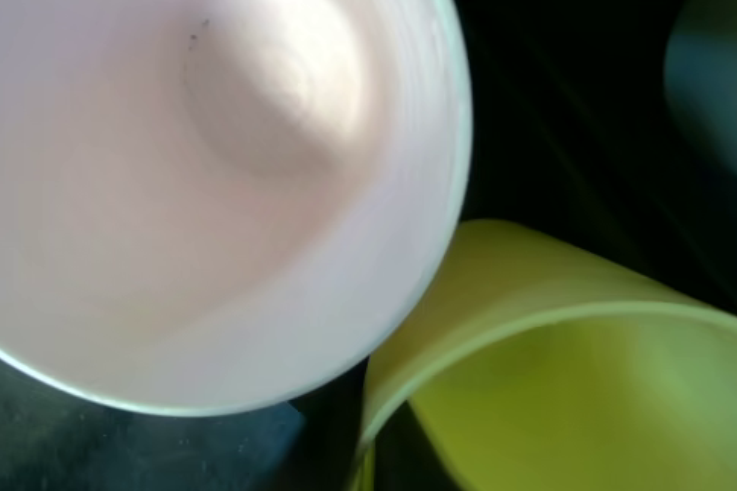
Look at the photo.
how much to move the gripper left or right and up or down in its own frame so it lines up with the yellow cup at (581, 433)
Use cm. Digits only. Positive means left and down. [-6.6, +2.8]
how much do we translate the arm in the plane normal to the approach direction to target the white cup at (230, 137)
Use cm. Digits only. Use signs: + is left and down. [+3.3, -4.5]
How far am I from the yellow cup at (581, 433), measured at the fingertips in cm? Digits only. 7.9
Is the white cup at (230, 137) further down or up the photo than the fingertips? up
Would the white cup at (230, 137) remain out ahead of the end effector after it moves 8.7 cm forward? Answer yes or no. no
